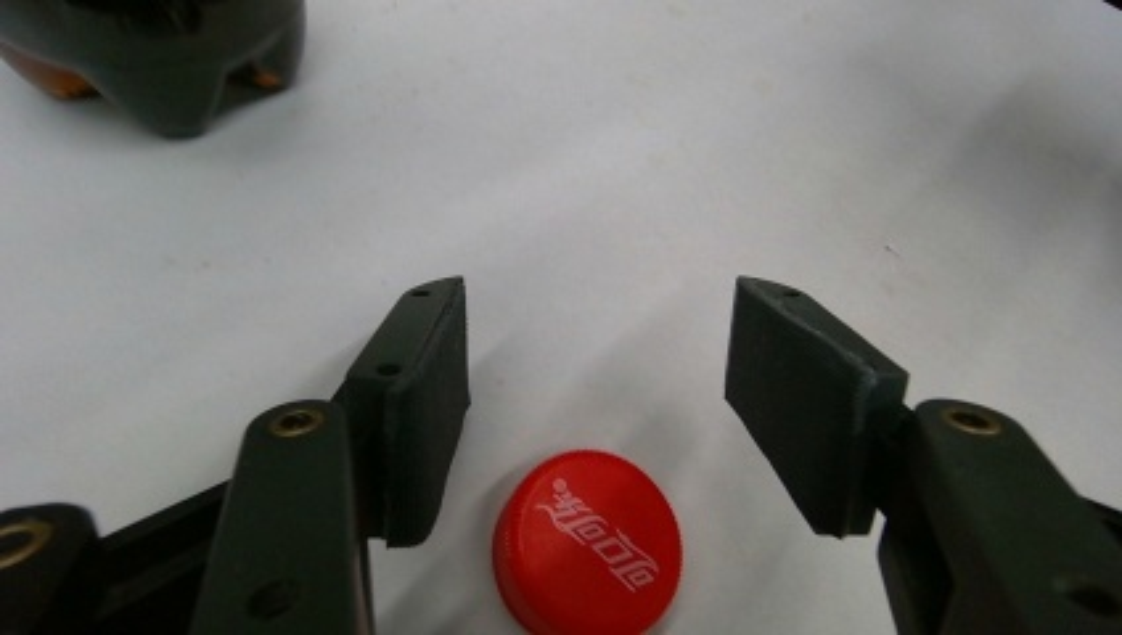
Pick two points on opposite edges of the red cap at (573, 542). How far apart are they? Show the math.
Physical span ≈ 3.0 cm
Edge pixels: (496, 542), (678, 542)
Span in the image = 678 - 496 = 182 px
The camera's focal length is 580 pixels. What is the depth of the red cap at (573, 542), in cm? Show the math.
Depth = focal length × physical span / span in the image = 580 × 3.0 / 182 = 9.6 cm
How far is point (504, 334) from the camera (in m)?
0.121
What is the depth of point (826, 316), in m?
0.084
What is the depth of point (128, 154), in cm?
12.3
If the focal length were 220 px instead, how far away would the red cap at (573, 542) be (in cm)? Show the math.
Depth = focal length × physical span / span in the image = 220 × 3.0 / 182 = 3.6 cm
